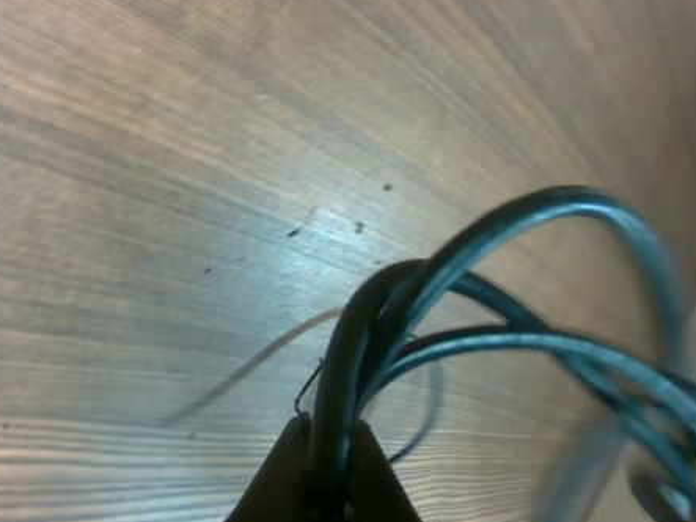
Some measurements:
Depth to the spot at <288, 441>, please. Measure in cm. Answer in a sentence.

The camera is separated from the spot at <288, 441> by 8.0 centimeters.

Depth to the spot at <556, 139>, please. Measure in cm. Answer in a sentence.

The camera is separated from the spot at <556, 139> by 41.2 centimeters.

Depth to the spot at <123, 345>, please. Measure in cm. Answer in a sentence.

The camera is separated from the spot at <123, 345> by 22.9 centimeters.

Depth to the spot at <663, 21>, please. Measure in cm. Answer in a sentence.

The camera is separated from the spot at <663, 21> by 46.5 centimeters.

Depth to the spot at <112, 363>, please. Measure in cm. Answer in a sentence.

The camera is separated from the spot at <112, 363> by 22.9 centimeters.

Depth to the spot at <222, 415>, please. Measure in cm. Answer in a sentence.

The camera is separated from the spot at <222, 415> by 28.1 centimeters.

